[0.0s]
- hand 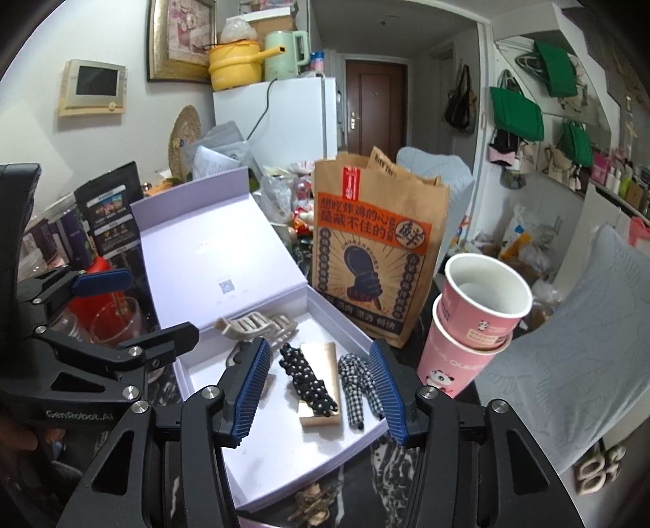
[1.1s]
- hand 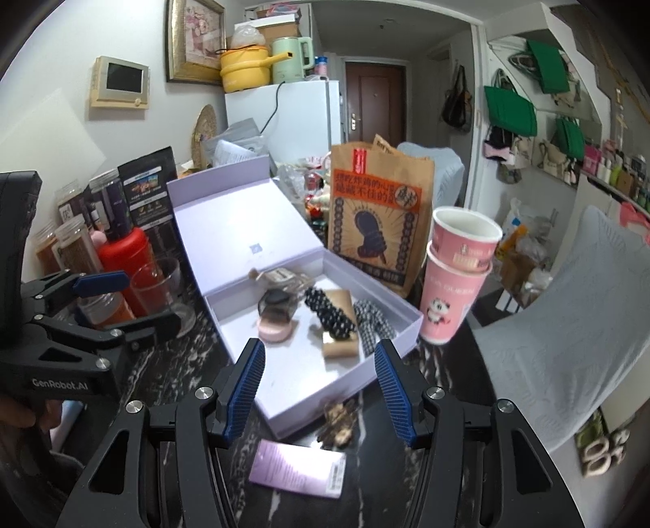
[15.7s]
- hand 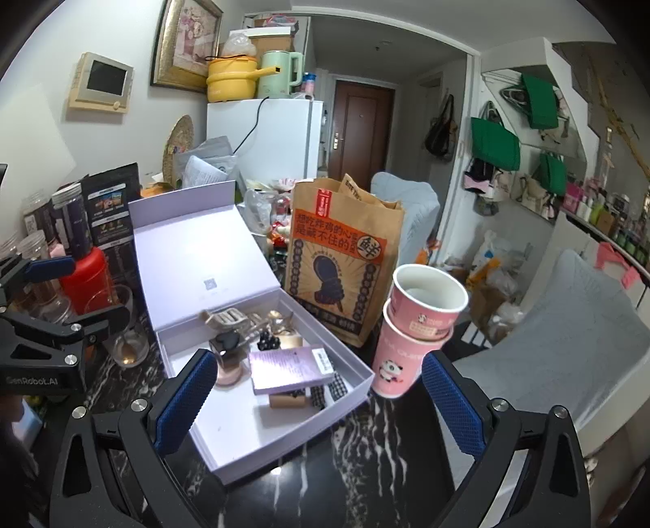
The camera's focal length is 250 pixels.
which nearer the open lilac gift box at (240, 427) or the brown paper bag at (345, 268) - the open lilac gift box
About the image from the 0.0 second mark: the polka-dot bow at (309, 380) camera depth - 23.5 centimeters
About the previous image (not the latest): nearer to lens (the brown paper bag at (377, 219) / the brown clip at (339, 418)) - the brown clip
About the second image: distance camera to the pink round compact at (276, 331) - 33.2 centimeters
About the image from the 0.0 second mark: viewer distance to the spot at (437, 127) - 220.0 centimeters
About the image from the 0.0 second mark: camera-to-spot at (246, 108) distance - 80.1 centimeters
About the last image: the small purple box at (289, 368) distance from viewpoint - 26.1 centimeters
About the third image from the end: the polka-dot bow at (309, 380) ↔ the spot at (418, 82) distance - 369.6 centimeters
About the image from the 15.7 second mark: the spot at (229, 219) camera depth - 46.8 centimeters
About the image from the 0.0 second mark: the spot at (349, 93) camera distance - 289.0 centimeters
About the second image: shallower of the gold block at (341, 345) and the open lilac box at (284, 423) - the open lilac box
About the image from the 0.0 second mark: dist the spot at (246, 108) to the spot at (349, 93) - 297.3 centimeters
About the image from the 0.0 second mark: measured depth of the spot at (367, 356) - 29.8 centimeters
